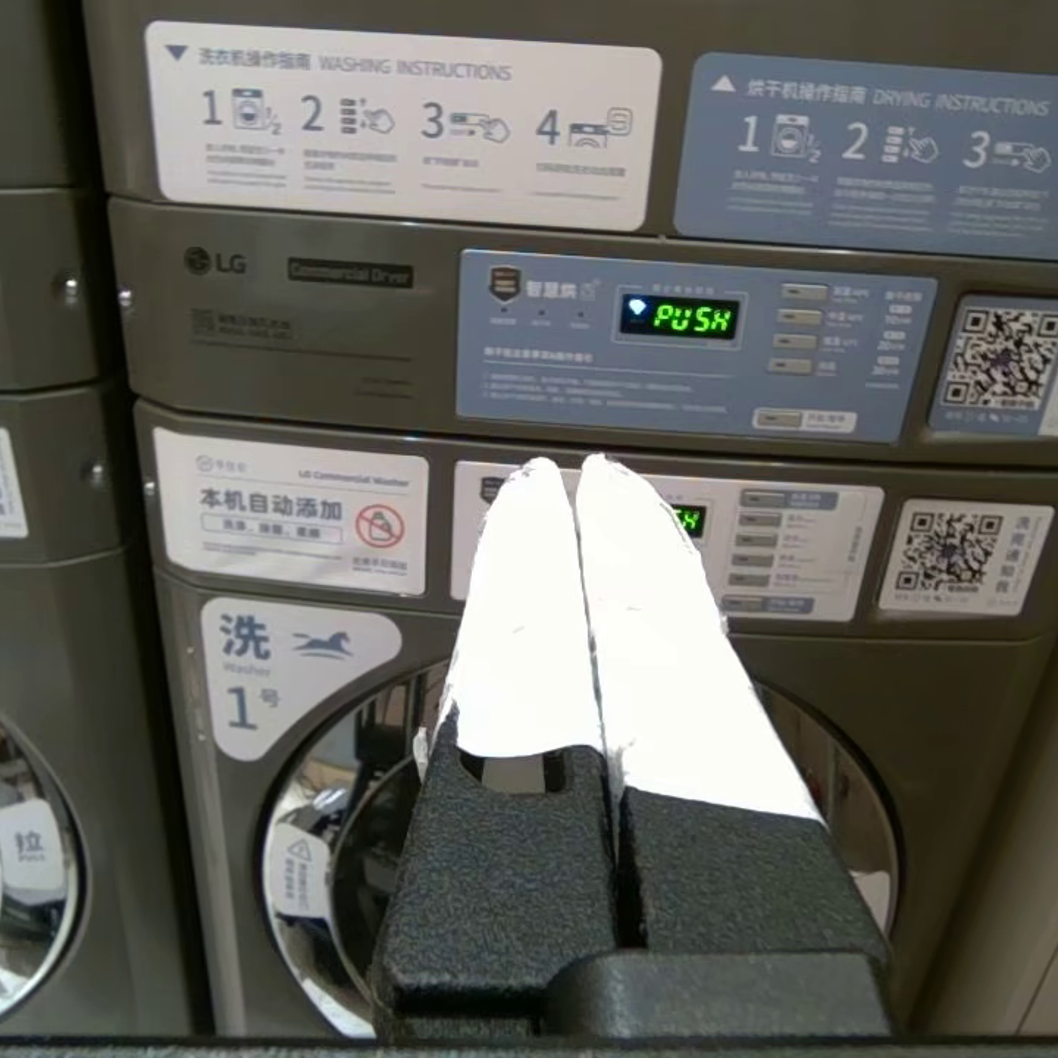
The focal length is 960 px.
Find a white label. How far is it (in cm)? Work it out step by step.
Pixel: (316, 119)
Endpoints: (153, 112), (652, 140)
Size in the image = √((652 - 153)² + (140 - 112)²) = 500 px
Real size ≈ 28.1 cm
Depth = focal length × real size / size in the image = 960 × 28.1 / 500 = 54.0 cm
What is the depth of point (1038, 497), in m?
0.631
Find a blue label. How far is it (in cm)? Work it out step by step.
Pixel: (858, 156)
Endpoints: (934, 252), (947, 70)
Size in the image = √((947 - 934)² + (252 - 70)²) = 182 px
Real size ≈ 9.5 cm
Depth = focal length × real size / size in the image = 960 × 9.5 / 182 = 50.1 cm
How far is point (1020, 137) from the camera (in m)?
0.522
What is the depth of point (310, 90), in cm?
52.7
